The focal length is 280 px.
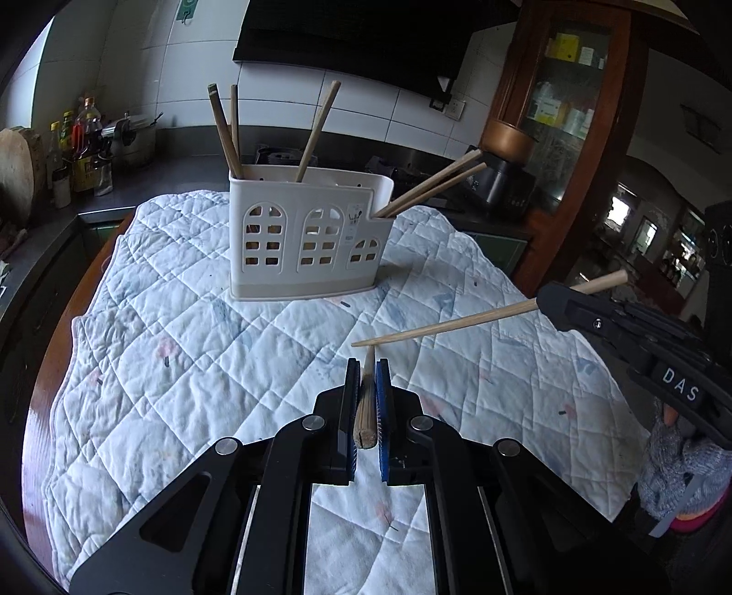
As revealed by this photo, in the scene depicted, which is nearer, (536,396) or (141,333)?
(141,333)

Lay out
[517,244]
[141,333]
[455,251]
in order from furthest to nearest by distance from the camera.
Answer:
1. [517,244]
2. [455,251]
3. [141,333]

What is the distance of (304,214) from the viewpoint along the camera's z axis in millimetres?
268

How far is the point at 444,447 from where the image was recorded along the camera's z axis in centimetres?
6.7

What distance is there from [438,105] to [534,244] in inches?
29.78

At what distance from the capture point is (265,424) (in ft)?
0.661

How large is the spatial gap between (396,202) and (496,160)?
2.732 feet

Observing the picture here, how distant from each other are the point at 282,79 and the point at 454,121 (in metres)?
0.809

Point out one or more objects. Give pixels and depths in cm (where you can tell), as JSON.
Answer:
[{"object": "white quilted cloth", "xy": [182, 347], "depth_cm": 23.4}, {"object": "dark counter", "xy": [151, 182], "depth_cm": 57.2}, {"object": "wooden board", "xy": [16, 171]}, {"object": "chopstick", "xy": [366, 412]}, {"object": "white holder", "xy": [306, 238], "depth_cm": 28.7}]

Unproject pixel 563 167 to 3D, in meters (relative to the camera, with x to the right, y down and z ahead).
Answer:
(0.840, -0.555, 0.915)

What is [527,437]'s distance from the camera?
0.244 m

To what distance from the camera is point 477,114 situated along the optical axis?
112.7 cm

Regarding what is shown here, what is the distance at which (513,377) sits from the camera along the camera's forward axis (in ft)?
1.030

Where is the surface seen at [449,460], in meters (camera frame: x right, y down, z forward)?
(0.021, 0.042, 0.062)

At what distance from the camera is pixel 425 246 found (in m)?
0.539

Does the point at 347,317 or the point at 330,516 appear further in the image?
the point at 347,317

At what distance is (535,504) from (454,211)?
95.0 cm

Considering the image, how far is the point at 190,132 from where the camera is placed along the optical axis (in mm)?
763
